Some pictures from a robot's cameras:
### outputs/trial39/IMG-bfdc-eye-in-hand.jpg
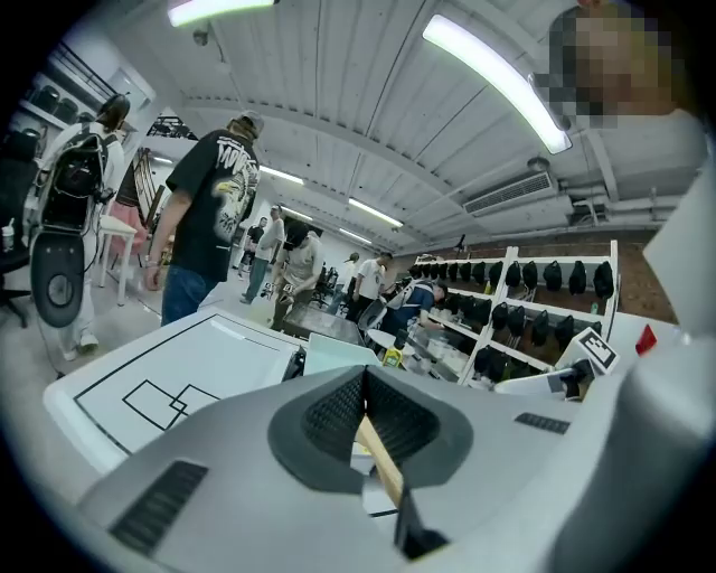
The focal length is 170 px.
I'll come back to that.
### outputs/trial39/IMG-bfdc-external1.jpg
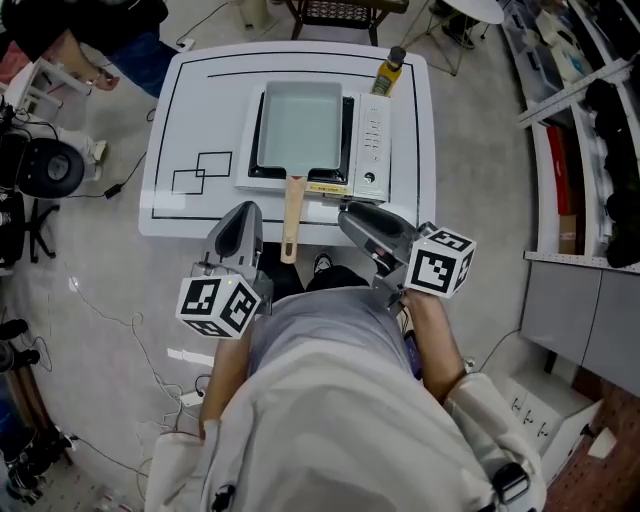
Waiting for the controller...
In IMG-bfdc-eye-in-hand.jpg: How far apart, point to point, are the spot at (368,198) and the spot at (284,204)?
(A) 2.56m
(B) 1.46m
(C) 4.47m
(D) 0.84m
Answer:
A
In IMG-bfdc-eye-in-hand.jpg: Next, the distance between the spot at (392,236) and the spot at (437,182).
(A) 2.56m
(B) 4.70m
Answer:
A
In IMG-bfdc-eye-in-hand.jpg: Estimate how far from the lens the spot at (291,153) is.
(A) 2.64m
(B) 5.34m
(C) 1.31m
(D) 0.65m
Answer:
A
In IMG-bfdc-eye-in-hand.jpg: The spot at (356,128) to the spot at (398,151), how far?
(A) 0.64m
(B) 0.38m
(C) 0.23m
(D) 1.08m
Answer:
A
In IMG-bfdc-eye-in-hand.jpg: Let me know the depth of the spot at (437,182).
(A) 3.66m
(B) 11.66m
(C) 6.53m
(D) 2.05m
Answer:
D
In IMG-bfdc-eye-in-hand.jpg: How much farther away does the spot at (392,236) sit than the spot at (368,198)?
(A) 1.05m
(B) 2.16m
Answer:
A
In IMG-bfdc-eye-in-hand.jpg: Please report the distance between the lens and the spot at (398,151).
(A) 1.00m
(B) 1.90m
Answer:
B
